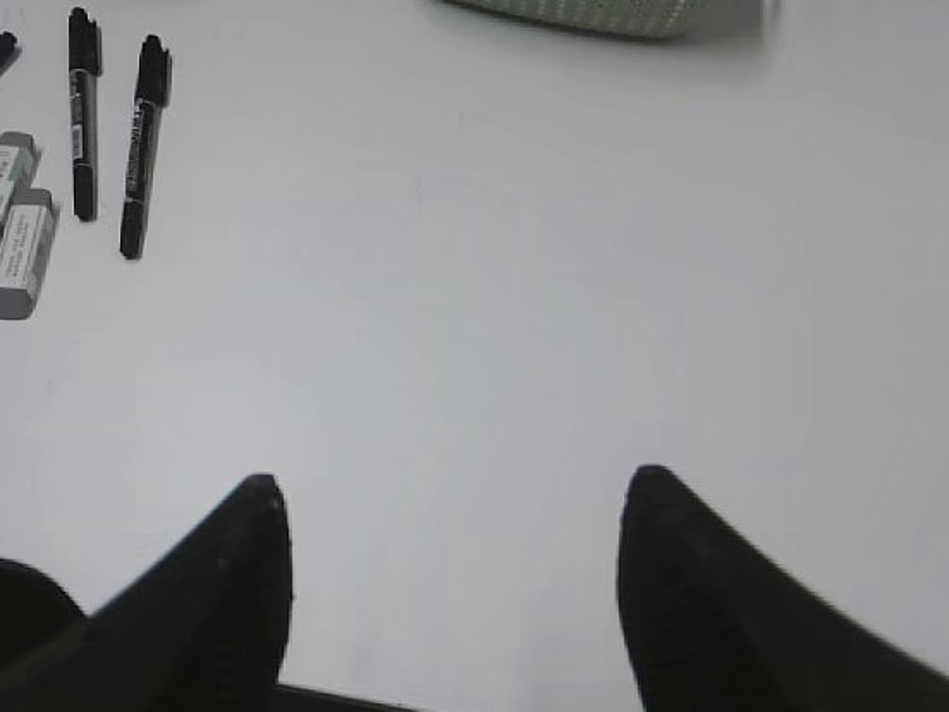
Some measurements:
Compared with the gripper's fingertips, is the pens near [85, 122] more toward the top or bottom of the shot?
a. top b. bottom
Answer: a.
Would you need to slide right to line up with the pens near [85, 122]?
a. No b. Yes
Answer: a.
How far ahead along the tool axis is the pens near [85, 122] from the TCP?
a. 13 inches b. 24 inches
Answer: a.
